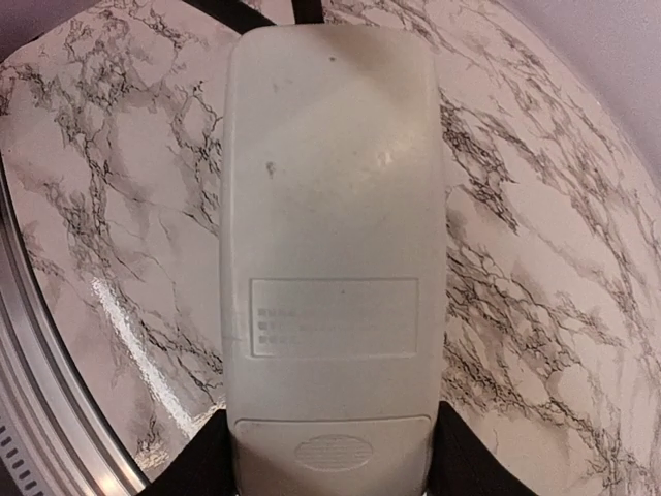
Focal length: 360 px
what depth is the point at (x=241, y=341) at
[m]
About 0.077 meters.
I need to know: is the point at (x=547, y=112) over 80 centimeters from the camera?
Nope.
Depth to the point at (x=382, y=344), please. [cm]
About 7.7 centimeters.
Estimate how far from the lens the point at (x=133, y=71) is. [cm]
About 30.7 centimeters.
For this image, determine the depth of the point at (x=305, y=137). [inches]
About 3.0 inches.
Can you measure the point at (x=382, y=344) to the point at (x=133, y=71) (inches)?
About 14.7 inches.
